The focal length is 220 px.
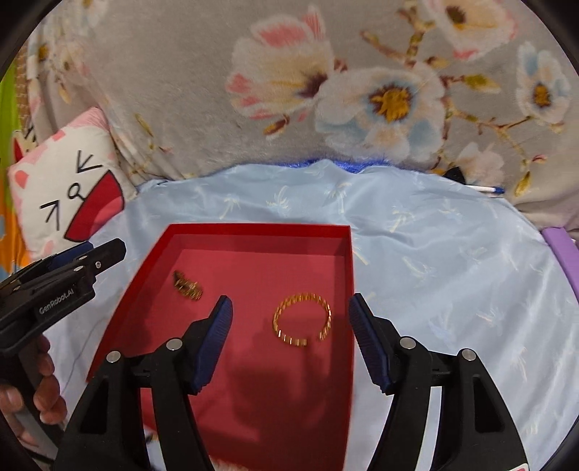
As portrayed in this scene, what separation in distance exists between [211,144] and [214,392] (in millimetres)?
417

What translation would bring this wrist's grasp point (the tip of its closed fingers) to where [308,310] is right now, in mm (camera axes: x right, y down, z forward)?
(17, 32, 95)

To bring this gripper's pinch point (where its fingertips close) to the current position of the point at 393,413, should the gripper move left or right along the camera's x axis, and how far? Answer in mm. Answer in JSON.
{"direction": "right", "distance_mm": 28}

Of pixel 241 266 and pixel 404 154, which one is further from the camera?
pixel 404 154

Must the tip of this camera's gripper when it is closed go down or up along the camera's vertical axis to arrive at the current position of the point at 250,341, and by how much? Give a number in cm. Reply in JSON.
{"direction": "down", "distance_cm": 6.1}

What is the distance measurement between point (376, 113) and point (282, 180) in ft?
0.635

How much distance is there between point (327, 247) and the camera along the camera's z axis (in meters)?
0.268

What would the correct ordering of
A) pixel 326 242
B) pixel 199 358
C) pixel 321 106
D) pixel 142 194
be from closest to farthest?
pixel 199 358
pixel 326 242
pixel 321 106
pixel 142 194

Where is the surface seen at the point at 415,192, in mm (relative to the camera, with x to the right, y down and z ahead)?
(196, -81, 308)

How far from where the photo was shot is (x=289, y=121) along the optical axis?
1.114 feet

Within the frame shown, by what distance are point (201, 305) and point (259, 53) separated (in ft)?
1.168

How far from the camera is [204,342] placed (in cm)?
7.8

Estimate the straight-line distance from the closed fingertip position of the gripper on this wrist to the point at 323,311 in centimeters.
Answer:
10.4

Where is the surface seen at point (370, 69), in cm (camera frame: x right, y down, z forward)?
(11.3, -24.8, 23.3)

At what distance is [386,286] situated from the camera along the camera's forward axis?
0.232m

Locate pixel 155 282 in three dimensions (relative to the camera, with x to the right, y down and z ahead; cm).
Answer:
(-17.9, 5.0, 25.4)

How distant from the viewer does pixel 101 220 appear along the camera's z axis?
371 mm

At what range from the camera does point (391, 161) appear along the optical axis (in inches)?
14.14

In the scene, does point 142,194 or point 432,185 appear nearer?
point 432,185

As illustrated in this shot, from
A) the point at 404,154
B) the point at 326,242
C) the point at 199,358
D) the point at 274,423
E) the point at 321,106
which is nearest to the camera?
the point at 199,358

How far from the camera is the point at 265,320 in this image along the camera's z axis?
0.729 ft

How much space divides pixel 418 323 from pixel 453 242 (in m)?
0.131

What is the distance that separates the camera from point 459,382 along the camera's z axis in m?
0.049

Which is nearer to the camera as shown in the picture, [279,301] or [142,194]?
[279,301]

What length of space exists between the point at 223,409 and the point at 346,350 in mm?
129

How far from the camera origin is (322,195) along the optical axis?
0.318 meters

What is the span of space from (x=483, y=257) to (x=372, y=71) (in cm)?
30.1
